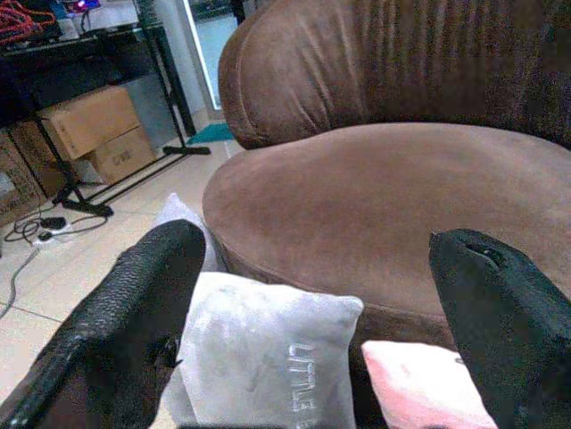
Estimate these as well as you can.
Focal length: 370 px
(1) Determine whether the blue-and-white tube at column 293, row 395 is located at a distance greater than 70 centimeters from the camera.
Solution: No blue-and-white tube in view, so I can't say.
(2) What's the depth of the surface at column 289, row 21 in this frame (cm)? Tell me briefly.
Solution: In camera coordinates, the surface at column 289, row 21 has a depth of 76.4 centimeters.
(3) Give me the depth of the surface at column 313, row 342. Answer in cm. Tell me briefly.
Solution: Along the camera's viewing axis, the surface at column 313, row 342 is 32.6 centimeters out.
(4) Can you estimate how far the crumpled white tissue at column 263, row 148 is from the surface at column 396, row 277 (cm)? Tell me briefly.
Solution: I can't answer that: there isn't a crumpled white tissue in the photo.
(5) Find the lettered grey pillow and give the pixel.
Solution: column 267, row 349
